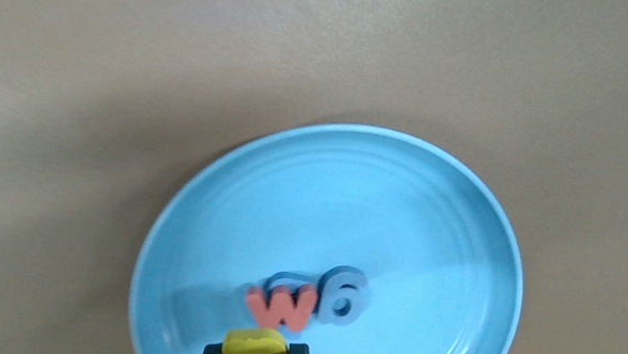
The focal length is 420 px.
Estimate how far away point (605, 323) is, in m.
0.252
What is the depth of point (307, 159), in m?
0.201
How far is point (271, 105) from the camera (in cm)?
19.9
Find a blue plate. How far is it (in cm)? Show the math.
Pixel: (307, 200)
Opposite edges: (144, 244), (521, 289)
Apparent size = √((521 − 144)² + (289 − 244)²) = 380 px
Physical size ≈ 18.7 cm
Depth = focal length × physical size ÷ apparent size = 420 × 18.7 ÷ 380 = 20.7 cm
